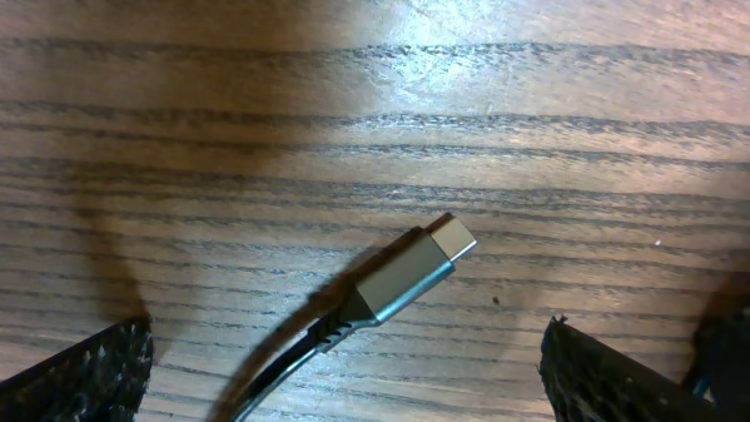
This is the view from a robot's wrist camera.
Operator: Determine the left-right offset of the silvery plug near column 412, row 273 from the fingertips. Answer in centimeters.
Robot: Right: 1.5 cm
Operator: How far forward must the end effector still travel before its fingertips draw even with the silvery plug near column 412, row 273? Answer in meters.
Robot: 0.007 m
